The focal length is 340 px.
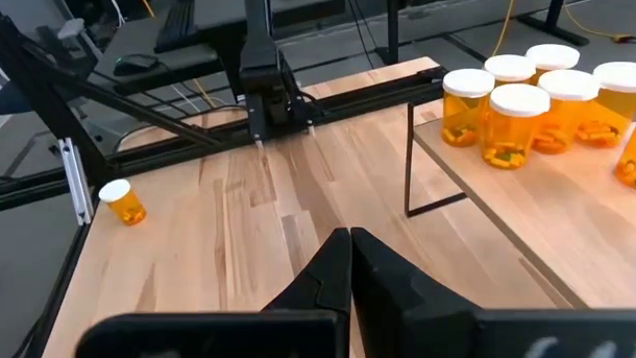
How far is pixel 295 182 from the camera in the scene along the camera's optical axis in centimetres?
57.3

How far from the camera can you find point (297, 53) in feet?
10.820

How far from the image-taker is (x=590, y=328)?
0.034 metres

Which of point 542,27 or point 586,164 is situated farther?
point 542,27

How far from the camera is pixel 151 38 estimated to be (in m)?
1.116

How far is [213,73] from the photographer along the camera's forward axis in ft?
3.188

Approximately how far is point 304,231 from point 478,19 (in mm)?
3564

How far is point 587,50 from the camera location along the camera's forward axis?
8.264 feet

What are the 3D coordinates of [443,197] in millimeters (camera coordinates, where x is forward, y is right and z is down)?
(494, 185, 28)

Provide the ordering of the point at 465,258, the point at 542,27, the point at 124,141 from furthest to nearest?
the point at 542,27
the point at 124,141
the point at 465,258

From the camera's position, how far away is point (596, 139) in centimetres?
31.0

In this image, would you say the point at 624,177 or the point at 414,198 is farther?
the point at 414,198

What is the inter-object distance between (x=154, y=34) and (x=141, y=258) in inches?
36.25

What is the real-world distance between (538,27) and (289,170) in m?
3.305

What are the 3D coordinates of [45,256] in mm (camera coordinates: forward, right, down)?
(550, -447, 127)

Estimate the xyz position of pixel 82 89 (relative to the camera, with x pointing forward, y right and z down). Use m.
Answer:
(0.544, -0.379, -0.144)

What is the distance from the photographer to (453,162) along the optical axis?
1.078 ft

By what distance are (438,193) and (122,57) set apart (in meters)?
0.881

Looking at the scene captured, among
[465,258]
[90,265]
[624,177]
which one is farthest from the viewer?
[90,265]

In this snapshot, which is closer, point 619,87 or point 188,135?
point 619,87

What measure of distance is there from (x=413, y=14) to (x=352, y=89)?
10.954ft

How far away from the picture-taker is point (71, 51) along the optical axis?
2.278 meters

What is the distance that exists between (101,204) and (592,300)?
2.267ft
